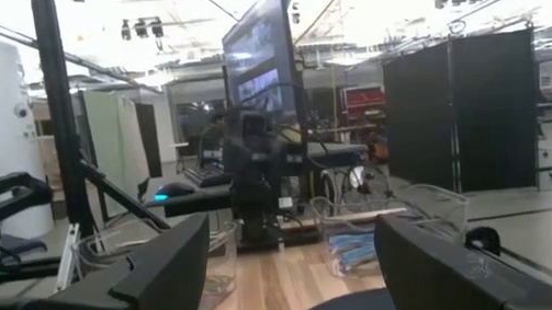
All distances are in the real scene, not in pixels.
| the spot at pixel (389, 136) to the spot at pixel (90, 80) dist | 412 cm |
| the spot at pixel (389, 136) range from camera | 505 cm |
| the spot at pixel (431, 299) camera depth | 8 cm |
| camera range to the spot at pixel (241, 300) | 56 cm |
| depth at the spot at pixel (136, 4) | 441 cm |
